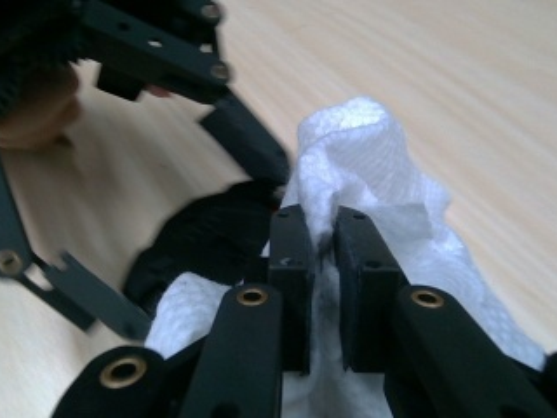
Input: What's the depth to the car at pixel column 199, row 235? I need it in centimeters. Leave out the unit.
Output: 13
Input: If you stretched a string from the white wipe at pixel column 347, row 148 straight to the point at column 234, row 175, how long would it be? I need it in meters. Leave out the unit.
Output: 0.09
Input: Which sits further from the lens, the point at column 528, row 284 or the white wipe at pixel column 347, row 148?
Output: point at column 528, row 284
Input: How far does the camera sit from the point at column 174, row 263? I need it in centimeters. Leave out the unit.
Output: 12
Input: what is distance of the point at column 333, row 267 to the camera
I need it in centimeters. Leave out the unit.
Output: 9
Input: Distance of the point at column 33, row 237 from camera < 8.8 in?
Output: Yep
